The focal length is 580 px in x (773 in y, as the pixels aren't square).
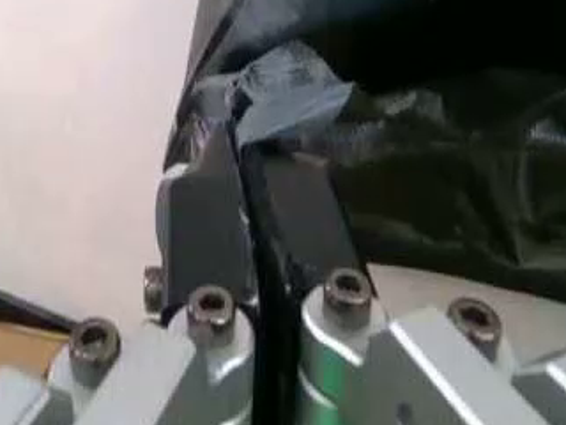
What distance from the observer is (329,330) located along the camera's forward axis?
88mm

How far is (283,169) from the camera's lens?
4.82 inches

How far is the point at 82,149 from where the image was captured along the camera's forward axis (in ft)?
2.041

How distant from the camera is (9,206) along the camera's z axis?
0.721 metres

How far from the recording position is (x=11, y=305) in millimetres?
786

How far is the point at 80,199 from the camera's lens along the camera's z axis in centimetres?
65.0

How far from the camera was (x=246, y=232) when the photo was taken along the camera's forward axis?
0.105 m

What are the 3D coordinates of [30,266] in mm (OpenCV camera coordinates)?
(-339, 57, 740)

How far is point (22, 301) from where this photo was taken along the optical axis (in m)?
0.774

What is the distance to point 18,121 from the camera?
2.159 ft
